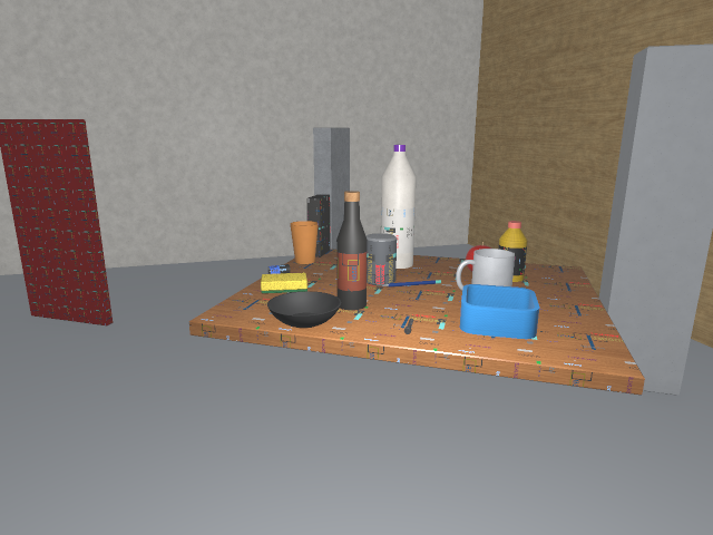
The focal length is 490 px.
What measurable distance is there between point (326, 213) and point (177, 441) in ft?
3.821

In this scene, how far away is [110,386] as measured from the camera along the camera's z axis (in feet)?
7.703

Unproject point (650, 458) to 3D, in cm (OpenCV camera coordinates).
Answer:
(110.2, 71.7, 184.4)

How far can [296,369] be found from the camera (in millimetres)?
2521

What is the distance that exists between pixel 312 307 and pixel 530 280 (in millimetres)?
554

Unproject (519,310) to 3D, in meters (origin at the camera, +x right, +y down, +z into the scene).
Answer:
(0.277, 0.073, 0.835)

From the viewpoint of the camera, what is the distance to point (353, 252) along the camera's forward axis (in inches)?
37.25

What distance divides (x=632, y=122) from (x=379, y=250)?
5.368ft

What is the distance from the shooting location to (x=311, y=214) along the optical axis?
1.360 meters

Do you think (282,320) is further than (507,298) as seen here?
No

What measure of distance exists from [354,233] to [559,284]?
1.741 feet

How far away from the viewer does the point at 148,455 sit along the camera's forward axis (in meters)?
1.850

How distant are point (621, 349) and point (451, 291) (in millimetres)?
373

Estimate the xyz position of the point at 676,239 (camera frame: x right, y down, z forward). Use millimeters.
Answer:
(1383, -123, 2121)

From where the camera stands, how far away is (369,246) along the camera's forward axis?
3.664 ft

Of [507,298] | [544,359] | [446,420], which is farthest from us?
[446,420]

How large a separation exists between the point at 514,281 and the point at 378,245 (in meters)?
0.342

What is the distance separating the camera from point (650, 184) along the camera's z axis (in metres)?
2.097

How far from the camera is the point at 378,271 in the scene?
1.121 metres

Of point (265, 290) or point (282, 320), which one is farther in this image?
point (265, 290)

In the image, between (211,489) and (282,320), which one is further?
(211,489)

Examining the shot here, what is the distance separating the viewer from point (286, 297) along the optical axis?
0.956 m

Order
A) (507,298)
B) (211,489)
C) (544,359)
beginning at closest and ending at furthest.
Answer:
(544,359), (507,298), (211,489)
